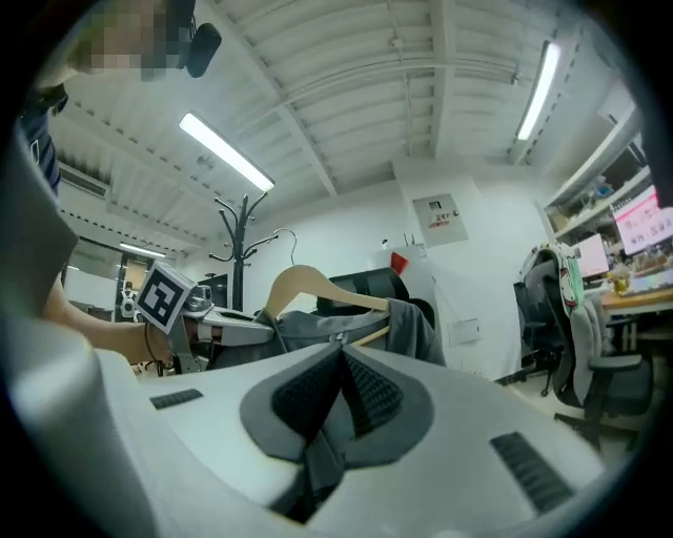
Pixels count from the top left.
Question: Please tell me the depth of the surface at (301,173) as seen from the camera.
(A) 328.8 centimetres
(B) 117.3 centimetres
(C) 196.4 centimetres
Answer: C

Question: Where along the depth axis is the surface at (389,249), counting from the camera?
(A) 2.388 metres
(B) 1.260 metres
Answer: B

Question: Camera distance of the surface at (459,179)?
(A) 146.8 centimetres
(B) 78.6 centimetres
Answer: A

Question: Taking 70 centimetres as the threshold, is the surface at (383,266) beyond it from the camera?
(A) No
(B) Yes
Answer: B

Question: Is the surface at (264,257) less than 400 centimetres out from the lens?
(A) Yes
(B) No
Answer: A

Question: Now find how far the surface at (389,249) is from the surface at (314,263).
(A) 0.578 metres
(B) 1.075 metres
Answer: B

